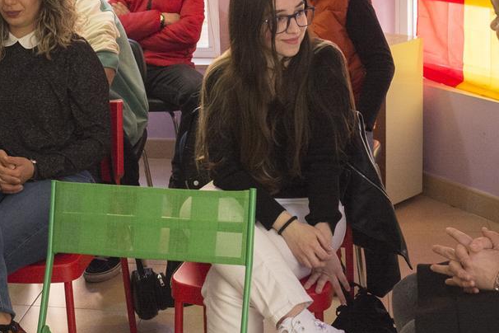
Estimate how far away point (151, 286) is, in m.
3.219
